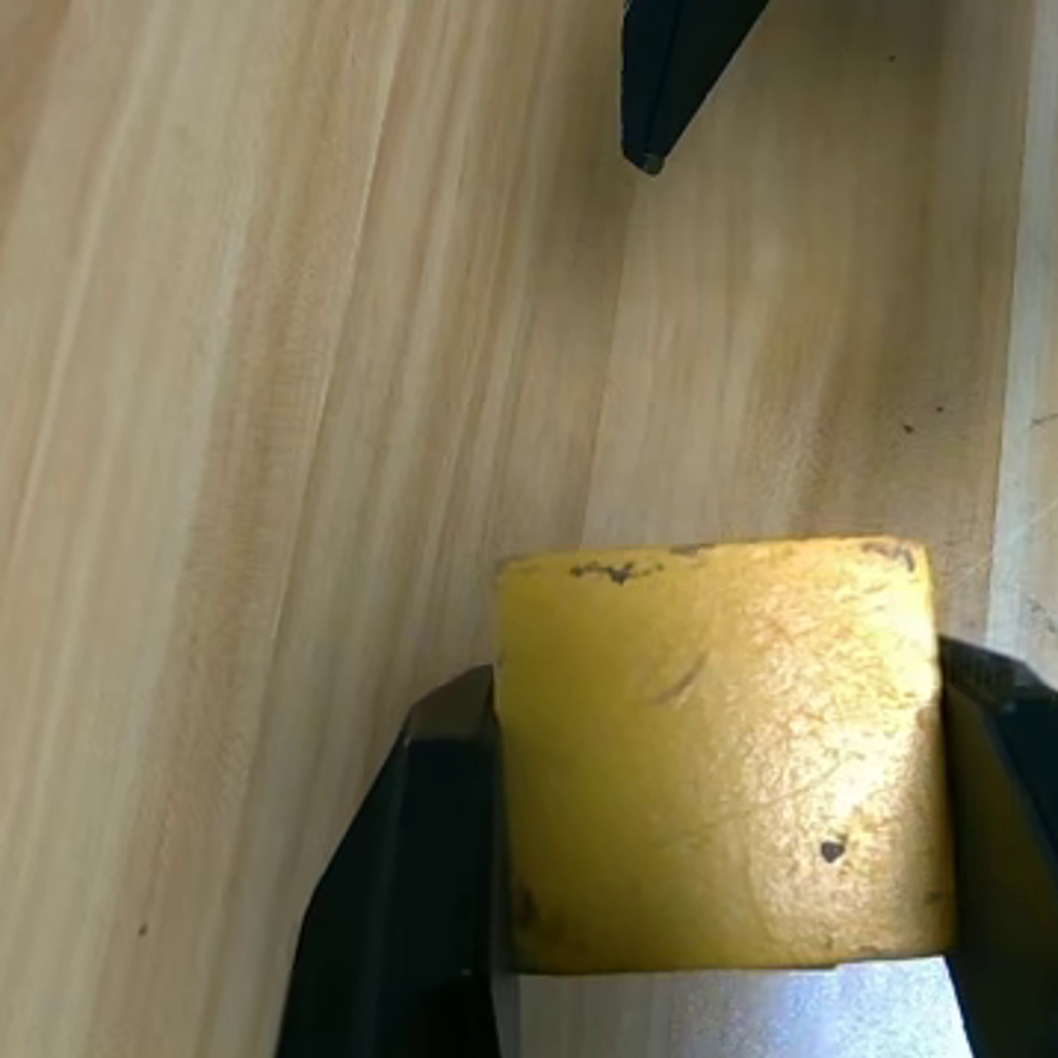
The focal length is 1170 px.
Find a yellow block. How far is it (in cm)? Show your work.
Location: (719, 710)
Edges: (709, 547), (735, 963)
Size in pixels = sqrt((735 - 709)^2 + (963 - 547)^2) = 417 px
Actual size: about 3.8 cm
Depth = focal length * actual size / size in pixels = 1170 * 3.8 / 417 = 10.7 cm
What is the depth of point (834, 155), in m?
0.25
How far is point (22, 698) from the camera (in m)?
0.24
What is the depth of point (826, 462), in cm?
23.8
